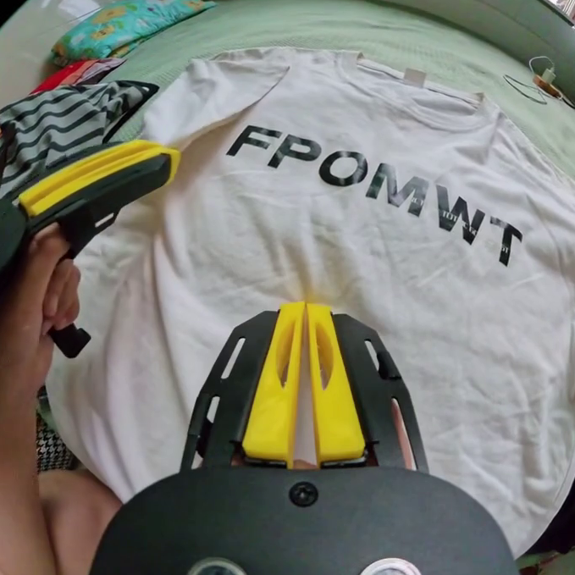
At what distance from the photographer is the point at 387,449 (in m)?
0.051

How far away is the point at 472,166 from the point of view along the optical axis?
0.160m

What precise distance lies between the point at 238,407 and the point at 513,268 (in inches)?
8.14

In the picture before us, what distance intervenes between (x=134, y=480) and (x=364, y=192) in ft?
0.939

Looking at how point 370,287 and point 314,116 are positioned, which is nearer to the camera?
point 370,287

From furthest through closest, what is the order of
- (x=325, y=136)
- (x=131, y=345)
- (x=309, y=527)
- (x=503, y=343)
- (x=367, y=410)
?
(x=325, y=136) > (x=131, y=345) > (x=503, y=343) > (x=367, y=410) > (x=309, y=527)

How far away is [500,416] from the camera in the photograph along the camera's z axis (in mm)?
103

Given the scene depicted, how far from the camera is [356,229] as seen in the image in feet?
0.508

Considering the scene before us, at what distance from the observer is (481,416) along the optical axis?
107 mm

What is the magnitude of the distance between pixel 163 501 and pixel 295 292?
0.126 m

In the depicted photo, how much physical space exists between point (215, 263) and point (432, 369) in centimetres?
15.9

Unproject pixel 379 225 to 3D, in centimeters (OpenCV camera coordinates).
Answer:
(6.3, -4.4, 15.3)

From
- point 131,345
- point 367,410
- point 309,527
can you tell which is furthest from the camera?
point 131,345

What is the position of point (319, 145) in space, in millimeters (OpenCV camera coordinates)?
(24, -120, 179)

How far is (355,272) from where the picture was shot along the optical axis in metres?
0.147

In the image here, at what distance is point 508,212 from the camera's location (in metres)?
0.143

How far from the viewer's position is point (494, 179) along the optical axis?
0.506ft

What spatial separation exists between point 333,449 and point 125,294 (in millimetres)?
182

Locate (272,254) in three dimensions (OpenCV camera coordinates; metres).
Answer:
(-0.010, -0.022, 0.157)

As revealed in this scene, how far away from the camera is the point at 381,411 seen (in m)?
0.062

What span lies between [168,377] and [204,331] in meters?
0.042

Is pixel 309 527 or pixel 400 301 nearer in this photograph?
pixel 309 527

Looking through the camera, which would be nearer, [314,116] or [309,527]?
[309,527]
